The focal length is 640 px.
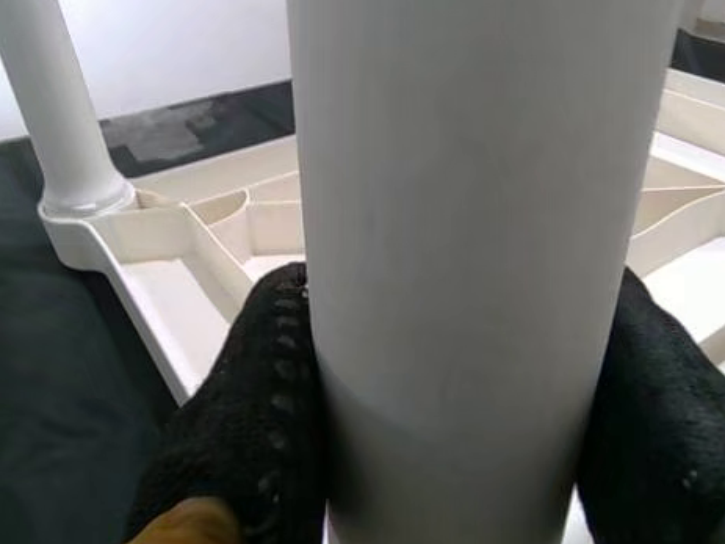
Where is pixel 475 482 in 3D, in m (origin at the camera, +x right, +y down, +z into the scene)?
(0.012, 0.022, 0.067)

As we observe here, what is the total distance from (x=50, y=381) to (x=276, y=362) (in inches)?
10.77

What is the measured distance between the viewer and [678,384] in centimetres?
6.2

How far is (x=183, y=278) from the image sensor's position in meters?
0.353

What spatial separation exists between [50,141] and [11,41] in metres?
0.056

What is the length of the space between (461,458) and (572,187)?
0.098 feet

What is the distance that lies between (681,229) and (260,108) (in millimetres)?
397

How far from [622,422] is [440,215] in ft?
0.102

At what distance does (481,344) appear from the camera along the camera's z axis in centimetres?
5.9

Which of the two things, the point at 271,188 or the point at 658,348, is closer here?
the point at 658,348

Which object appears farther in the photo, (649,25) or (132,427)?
(132,427)

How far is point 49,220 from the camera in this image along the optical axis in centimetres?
37.4

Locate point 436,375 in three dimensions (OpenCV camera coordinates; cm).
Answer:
(0.7, 1.0, 6.1)

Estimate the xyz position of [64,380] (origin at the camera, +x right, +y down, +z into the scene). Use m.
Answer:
(-0.138, 0.050, 0.301)

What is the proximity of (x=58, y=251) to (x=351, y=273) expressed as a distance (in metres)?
0.365

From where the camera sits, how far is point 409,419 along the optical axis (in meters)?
0.064

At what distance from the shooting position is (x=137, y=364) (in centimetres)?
30.4

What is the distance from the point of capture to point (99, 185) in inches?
14.94

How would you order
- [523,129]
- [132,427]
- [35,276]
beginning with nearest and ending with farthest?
[523,129]
[132,427]
[35,276]

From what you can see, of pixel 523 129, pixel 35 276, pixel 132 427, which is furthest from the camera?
pixel 35 276

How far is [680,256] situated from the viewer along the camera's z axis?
13.71 inches

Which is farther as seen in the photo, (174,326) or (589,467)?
(174,326)

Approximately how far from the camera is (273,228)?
377 mm
